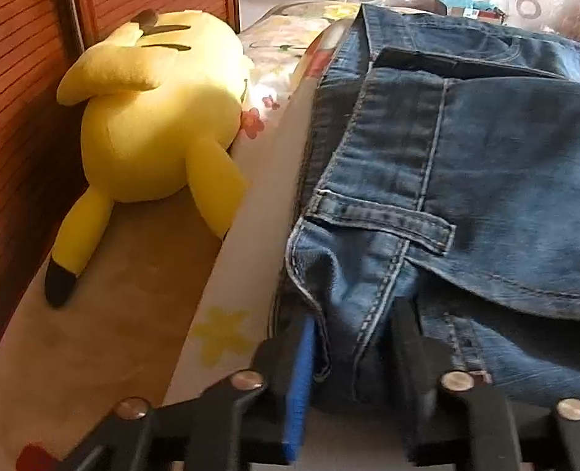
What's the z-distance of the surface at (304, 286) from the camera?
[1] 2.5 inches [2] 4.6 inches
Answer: [2] 4.6 inches
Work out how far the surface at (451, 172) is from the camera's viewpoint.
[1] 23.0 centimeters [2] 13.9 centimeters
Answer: [2] 13.9 centimeters
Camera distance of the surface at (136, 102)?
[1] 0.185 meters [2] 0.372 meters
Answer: [2] 0.372 meters
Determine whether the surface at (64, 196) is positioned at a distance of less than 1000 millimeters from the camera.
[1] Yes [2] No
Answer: [1] Yes
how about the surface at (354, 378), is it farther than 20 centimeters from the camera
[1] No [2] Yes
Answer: [1] No
